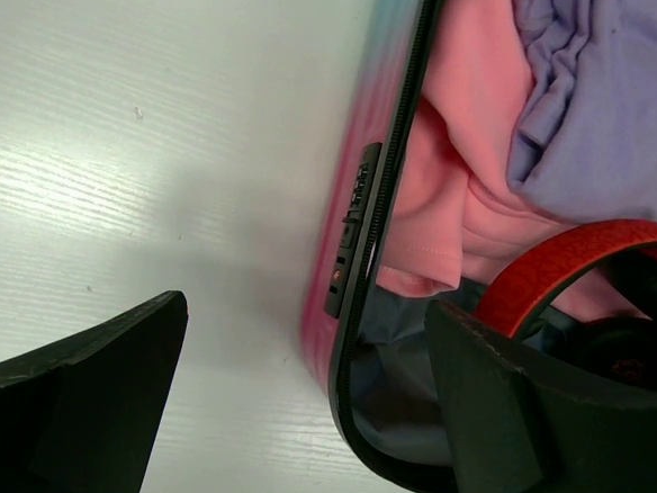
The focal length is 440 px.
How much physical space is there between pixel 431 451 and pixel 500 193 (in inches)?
6.07

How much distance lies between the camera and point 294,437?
329mm

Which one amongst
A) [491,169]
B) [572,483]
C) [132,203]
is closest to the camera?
[572,483]

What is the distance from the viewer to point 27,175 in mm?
259

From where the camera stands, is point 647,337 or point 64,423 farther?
point 647,337

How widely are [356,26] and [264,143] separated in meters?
0.110

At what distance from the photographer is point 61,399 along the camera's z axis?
7.9 cm

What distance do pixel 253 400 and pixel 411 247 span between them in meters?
0.166

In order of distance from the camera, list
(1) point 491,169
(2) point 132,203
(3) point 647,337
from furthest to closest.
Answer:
(3) point 647,337
(2) point 132,203
(1) point 491,169

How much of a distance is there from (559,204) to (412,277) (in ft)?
0.304

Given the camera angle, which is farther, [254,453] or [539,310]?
[254,453]

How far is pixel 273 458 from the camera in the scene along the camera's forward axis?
32.5 cm

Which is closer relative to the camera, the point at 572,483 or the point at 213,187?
the point at 572,483

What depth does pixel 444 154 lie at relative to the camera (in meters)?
0.249

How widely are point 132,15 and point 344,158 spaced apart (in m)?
0.162

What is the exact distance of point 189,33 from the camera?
284mm

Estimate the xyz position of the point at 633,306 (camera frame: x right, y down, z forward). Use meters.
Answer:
(0.246, 0.049, 0.356)

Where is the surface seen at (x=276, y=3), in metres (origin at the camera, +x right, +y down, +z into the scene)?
(-0.036, -0.165, 0.301)

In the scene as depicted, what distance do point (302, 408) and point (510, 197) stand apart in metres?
0.208

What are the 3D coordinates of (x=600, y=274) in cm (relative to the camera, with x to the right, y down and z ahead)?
(20.9, 2.1, 33.9)

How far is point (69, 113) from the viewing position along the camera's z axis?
264mm

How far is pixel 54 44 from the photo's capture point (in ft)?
0.850

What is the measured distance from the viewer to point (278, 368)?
0.321 metres
